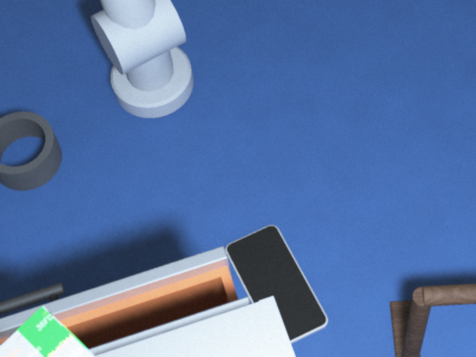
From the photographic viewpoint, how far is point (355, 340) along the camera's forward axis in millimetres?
1238

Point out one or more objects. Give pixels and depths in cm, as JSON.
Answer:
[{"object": "phone", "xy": [278, 278], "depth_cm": 127.7}]

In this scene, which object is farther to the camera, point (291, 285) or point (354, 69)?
point (354, 69)

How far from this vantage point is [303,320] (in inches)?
49.13

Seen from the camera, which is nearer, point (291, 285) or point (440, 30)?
point (291, 285)

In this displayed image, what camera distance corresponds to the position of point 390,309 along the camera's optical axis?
1.243 meters

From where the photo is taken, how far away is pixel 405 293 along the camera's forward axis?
1.262 metres

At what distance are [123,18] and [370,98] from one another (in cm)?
37.0

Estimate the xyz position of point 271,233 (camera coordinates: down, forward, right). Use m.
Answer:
(0.072, 1.309, 0.044)

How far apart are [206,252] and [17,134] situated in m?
0.632

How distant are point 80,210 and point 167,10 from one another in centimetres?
29.5

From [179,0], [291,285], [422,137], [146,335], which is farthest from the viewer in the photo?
[179,0]

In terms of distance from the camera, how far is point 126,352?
70.2 centimetres

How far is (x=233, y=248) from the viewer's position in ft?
4.274

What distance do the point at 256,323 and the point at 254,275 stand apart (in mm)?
579

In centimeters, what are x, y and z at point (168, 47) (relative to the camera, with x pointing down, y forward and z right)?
(-17.3, 132.2, -9.2)

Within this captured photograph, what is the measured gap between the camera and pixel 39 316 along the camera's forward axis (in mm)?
493

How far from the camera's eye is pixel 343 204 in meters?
1.330
